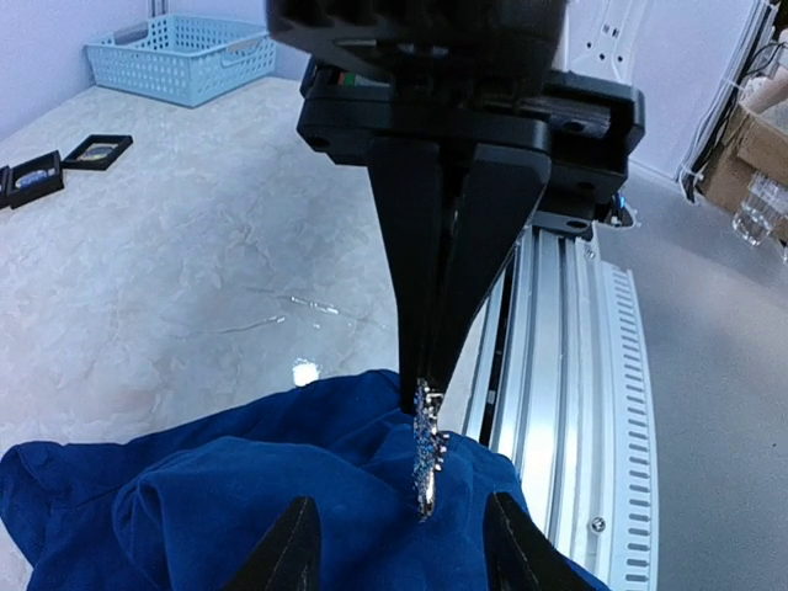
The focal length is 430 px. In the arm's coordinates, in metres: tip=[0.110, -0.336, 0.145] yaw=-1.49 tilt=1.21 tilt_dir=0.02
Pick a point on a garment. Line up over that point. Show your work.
Garment: at (342, 425)
Where the gripper would land: (350, 577)
Offset right in the image ≈ -0.009 m
Offset up in the image ≈ 0.085 m
Image right, in the arm's axes = (cos(yaw), sin(yaw)) = (cos(-1.49), sin(-1.49)) = (0.081, -0.997)
Image up, in the arm's axes = (-sin(yaw), cos(yaw)) = (0.997, 0.081)
Move = offset right * image right + offset up * image up = -0.009 * (0.081, -0.997) + 0.085 * (0.997, 0.081) = (0.084, 0.016) m
Goal = tip + move = (0.110, -0.336) + (0.084, 0.016) = (0.194, -0.320) m
Distance to move = sqrt(0.084^2 + 0.016^2) = 0.086 m
Lined up to begin with (within 0.02 m)? 0.086 >= 0.02, so no
